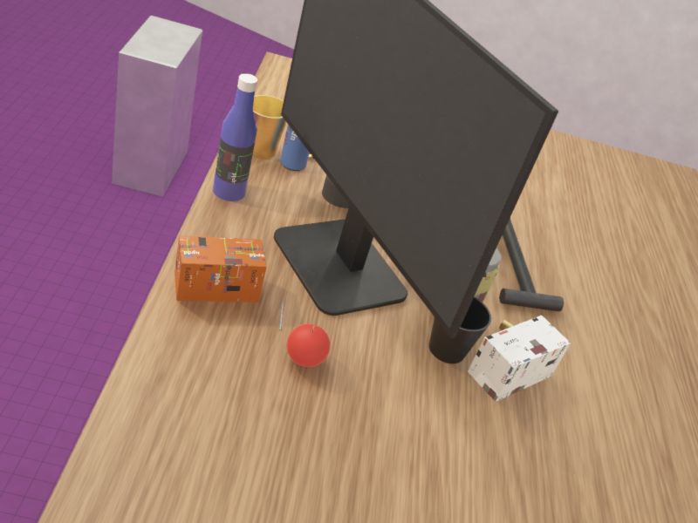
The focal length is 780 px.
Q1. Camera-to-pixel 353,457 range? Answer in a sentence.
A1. Looking through the camera, pixel 353,457 is about 1.04 m away.

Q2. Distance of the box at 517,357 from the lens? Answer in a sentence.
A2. Seen from the camera, the box at 517,357 lies at a depth of 1.15 m.

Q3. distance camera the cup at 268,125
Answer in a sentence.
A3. The distance between the lens and the cup at 268,125 is 1.48 m.

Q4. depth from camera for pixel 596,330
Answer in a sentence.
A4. The depth at pixel 596,330 is 1.37 m.

